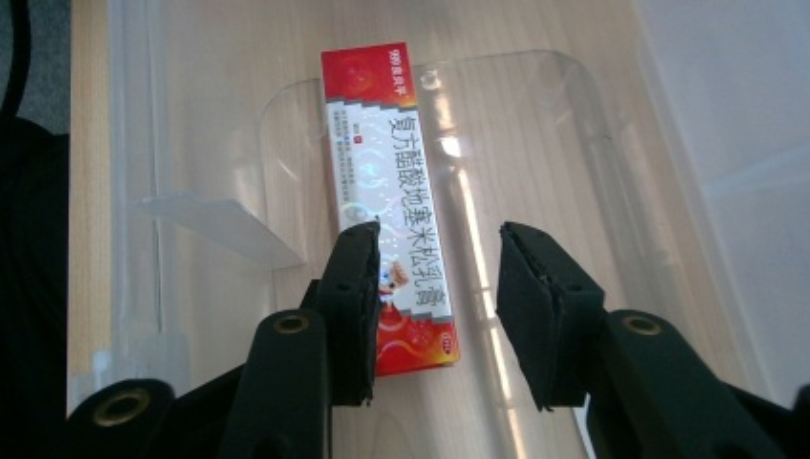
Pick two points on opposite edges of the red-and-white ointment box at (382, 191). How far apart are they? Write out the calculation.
True size ≈ 13.7 cm
Edge pixels: (358, 48), (412, 369)
Size in pixels = sqrt((412 - 358)^2 + (369 - 48)^2) = 326 px
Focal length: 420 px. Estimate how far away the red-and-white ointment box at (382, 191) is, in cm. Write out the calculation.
Depth = focal length * true size / size in pixels = 420 * 13.7 / 326 = 17.7 cm
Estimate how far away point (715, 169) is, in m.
0.208
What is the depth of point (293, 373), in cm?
6.0
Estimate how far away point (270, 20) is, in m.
0.216
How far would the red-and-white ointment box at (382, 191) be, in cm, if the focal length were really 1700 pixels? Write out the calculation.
Depth = focal length * true size / size in pixels = 1700 * 13.7 / 326 = 71.4 cm
